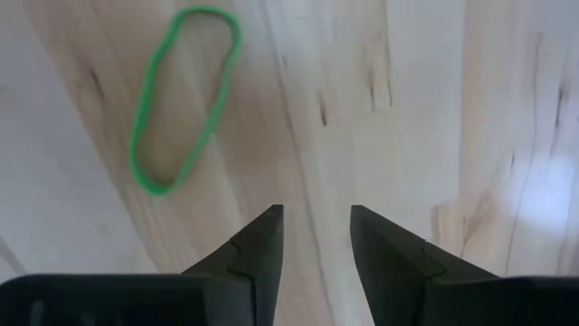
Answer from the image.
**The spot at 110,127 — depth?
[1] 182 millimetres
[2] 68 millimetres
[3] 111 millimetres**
3

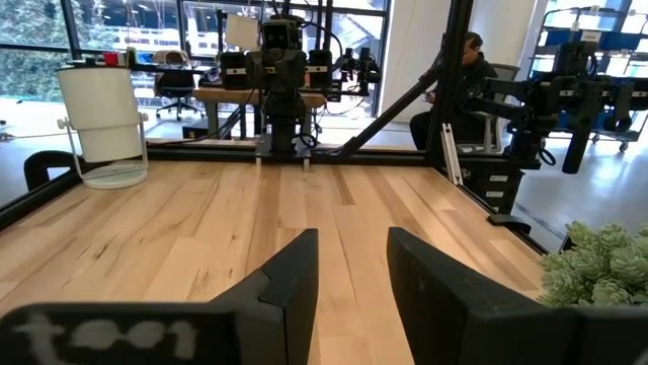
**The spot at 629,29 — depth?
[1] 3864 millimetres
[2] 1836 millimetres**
1

